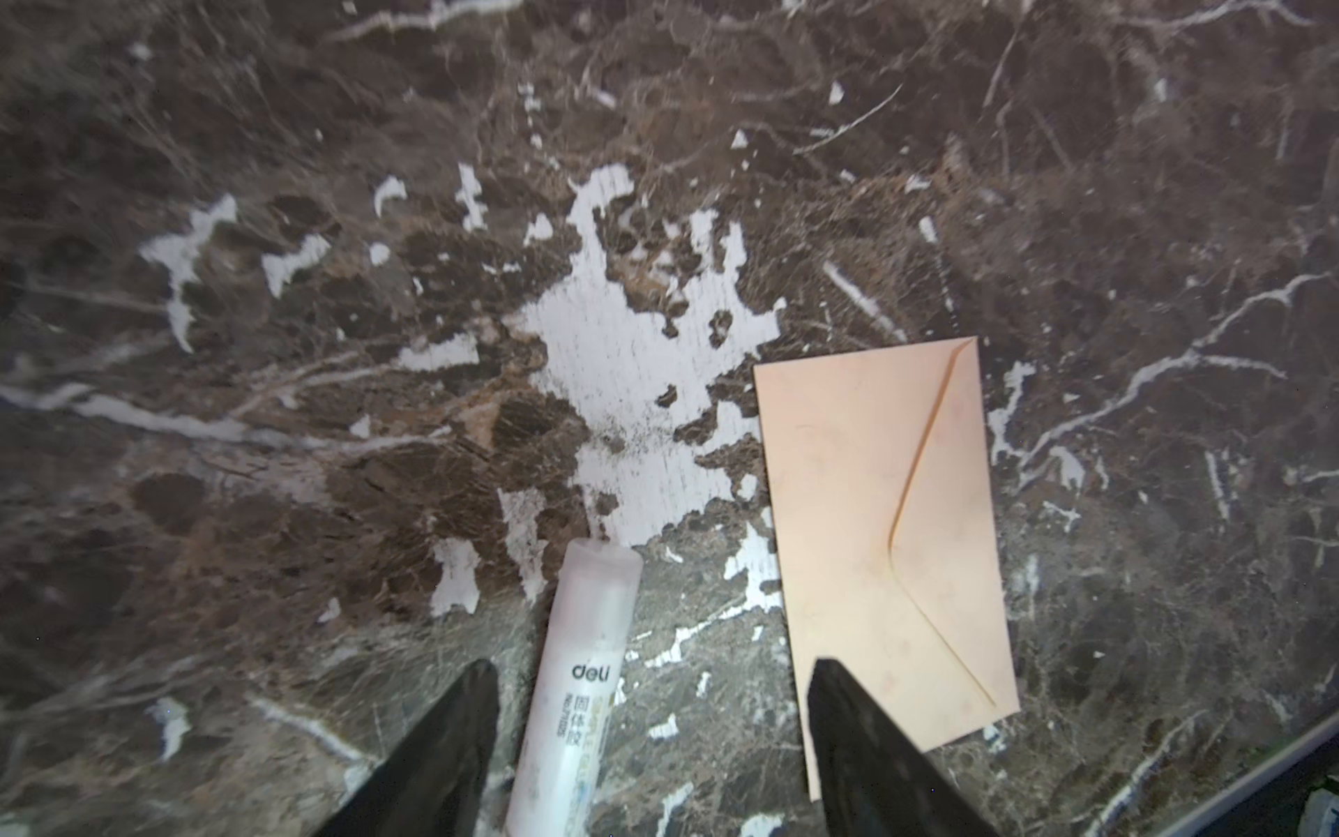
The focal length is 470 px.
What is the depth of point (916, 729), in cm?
19.7
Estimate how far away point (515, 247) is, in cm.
16.0
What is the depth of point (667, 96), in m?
0.18
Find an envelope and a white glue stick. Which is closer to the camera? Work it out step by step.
Envelope: at (872, 420), depth: about 19.4 cm
White glue stick: at (602, 568), depth: about 14.8 cm
Depths: 14.8 < 19.4
Closer to the camera: white glue stick
